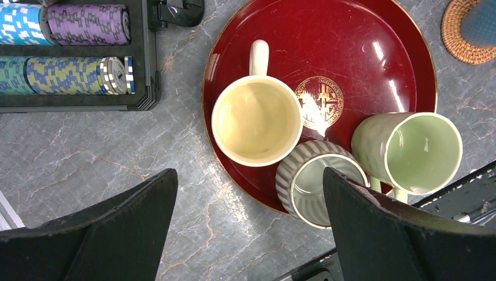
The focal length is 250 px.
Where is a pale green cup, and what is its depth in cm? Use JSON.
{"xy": [409, 149], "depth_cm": 32.5}
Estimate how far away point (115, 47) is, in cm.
26.7
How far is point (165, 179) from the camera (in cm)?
12.9
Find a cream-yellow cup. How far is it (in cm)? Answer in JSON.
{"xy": [257, 120], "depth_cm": 32.8}
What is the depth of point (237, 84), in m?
0.242
